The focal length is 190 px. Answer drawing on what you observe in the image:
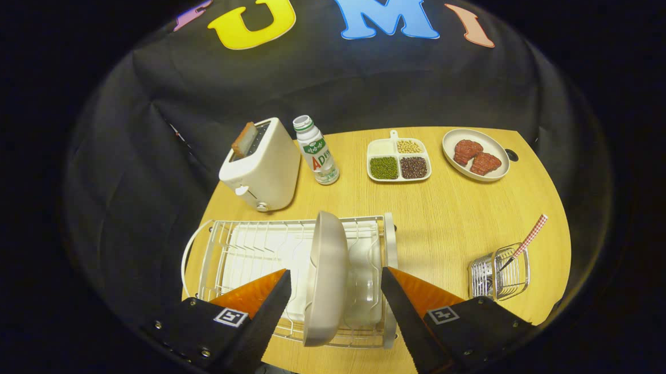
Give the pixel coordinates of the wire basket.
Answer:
(500,274)

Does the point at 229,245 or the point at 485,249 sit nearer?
the point at 485,249

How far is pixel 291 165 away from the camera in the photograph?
46.2cm

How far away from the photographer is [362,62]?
467 millimetres

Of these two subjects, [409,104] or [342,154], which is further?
[409,104]

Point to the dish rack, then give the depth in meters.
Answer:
(230, 254), 0.393 meters

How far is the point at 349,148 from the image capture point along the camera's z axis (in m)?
0.54

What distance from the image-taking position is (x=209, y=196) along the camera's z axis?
80.1 centimetres

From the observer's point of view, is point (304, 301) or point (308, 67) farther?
point (308, 67)

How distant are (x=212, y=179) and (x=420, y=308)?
3.301ft

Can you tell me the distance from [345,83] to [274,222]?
1.760 ft

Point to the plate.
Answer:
(326,277)

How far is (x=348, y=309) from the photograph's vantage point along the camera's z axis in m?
0.25

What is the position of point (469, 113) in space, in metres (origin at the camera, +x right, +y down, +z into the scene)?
(0.565, -0.370, 0.564)

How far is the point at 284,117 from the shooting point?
2.088 ft

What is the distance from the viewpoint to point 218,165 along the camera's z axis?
2.578 ft

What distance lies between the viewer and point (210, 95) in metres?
0.50

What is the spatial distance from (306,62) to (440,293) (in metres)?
0.68

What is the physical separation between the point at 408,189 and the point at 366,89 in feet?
1.39

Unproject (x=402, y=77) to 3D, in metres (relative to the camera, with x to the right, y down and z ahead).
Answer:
(0.231, -0.437, 0.500)
